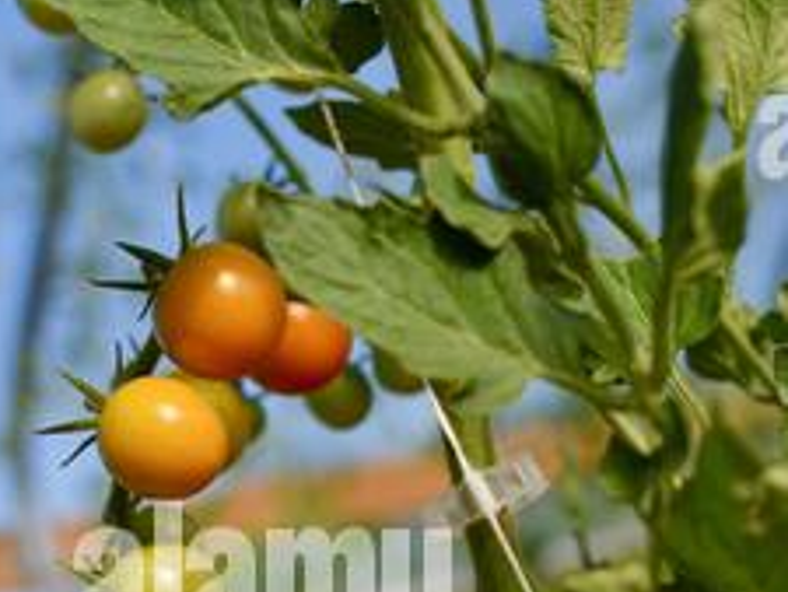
The orange tomato near (x=218, y=310) less wide than 4cm?
A) Yes
B) No
A)
what is distance of the orange tomato near (x=218, y=310) to the camera
A) 11.6cm
B) 35.9cm
C) 63.0cm
D) 20.4cm
C)
